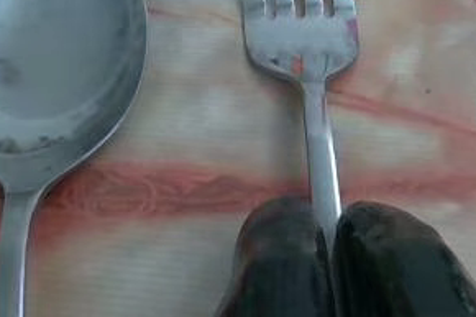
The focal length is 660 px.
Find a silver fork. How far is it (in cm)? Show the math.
Position in the image: (302, 50)
Opposite edges: (253, 62), (356, 52)
Size in the image = sqrt((356 - 253)^2 + (62 - 52)^2) = 103 px
Actual size ≈ 2.1 cm
Depth = focal length * actual size / size in the image = 660 * 2.1 / 103 = 13.5 cm
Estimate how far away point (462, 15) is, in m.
0.141
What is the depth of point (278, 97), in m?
0.129
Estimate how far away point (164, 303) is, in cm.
10.7
